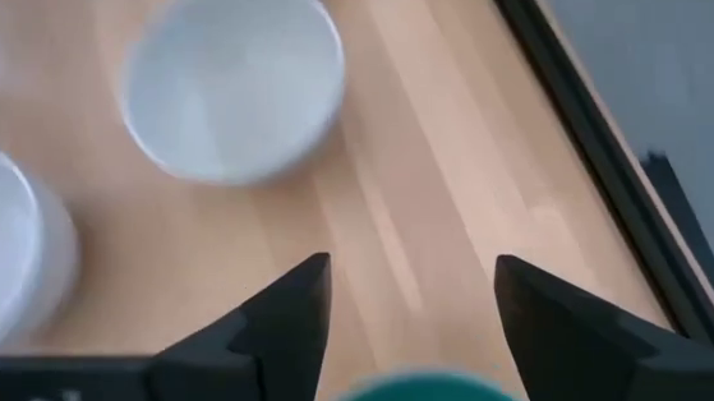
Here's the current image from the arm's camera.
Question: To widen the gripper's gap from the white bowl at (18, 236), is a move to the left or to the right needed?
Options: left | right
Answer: right

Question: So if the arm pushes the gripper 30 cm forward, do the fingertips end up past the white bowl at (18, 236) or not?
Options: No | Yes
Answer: Yes

